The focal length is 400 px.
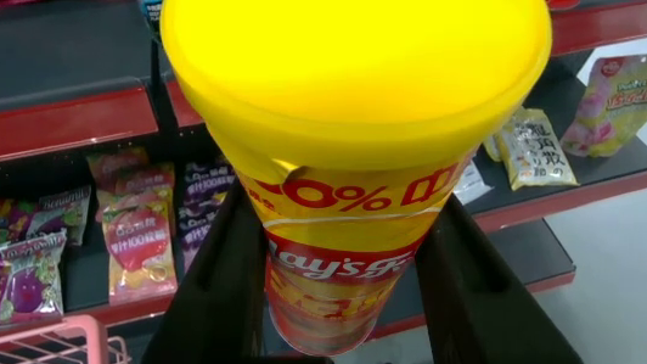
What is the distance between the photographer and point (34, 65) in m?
0.341

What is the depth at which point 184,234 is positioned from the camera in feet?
2.251

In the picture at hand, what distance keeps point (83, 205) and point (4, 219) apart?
148mm

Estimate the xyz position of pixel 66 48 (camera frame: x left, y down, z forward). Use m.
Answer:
(0.239, -0.125, 0.357)

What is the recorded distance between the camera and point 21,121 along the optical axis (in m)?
0.314

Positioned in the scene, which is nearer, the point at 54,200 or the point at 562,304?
the point at 54,200

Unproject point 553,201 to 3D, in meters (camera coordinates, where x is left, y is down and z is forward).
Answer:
(-0.447, 0.038, 0.778)

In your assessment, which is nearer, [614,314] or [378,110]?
[378,110]

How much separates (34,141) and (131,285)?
0.376 meters

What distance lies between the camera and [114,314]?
624mm

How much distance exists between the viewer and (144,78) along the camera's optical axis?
1.073ft

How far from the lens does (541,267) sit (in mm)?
1102

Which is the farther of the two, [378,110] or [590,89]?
[590,89]

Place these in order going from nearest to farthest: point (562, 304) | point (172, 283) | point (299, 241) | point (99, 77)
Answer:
point (299, 241)
point (99, 77)
point (172, 283)
point (562, 304)

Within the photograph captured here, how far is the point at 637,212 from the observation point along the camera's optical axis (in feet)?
4.519

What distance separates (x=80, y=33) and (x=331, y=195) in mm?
417

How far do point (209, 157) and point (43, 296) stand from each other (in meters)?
0.367

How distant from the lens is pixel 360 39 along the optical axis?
5.6 centimetres

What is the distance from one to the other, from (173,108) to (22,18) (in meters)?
0.214

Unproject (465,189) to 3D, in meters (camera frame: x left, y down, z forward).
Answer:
(-0.265, 0.014, 0.746)

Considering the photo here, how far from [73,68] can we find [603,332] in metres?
1.409

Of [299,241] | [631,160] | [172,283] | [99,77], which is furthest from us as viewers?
[631,160]

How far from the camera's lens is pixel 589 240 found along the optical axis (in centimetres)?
129.9
